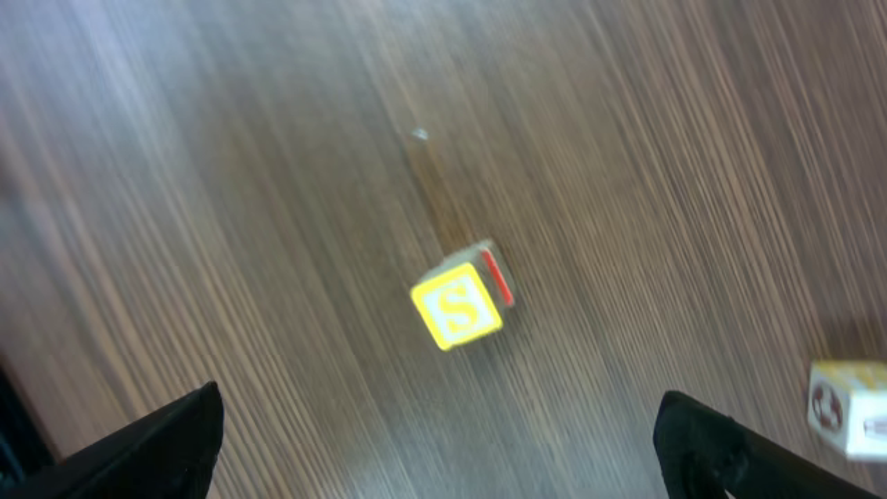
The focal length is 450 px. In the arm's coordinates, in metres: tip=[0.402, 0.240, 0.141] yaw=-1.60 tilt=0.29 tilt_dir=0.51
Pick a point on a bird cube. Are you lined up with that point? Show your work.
Bird cube: at (848, 383)
Spot straight below the gripper: (474, 294)
Gap right in the picture ~ 0.166 m
Gap up in the picture ~ -0.044 m
Picture right, in the arm's axes = (cos(yaw), sin(yaw)) = (cos(-1.60), sin(-1.60)) = (-0.029, -1.000)
Picture up, in the arm's axes = (-sin(yaw), cos(yaw)) = (1.000, -0.029)
Move = gap right * picture right + gap up * picture up = 0.166 * (-0.029, -1.000) + (-0.044) * (1.000, -0.029) = (-0.049, -0.165) m
Target = tip + move = (0.402, 0.240) + (-0.049, -0.165) = (0.353, 0.075) m
Distance to move = sqrt((-0.049)**2 + (-0.165)**2) = 0.172 m
Lined up (within 0.02 m)? 0.172 >= 0.02, so no
